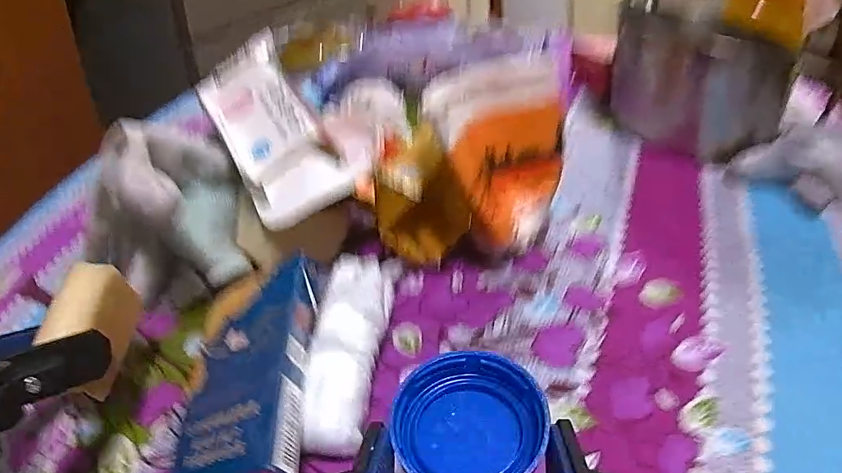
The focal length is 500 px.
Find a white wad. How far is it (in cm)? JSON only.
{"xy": [344, 354], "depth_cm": 16.7}
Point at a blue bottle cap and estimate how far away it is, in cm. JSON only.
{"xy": [469, 423], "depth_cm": 12.5}
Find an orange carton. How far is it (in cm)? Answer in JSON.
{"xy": [504, 156], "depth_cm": 21.8}
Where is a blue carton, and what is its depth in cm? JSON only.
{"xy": [249, 394], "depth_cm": 14.9}
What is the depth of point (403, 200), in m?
0.196
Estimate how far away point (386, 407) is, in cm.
17.4
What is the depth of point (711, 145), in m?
0.285
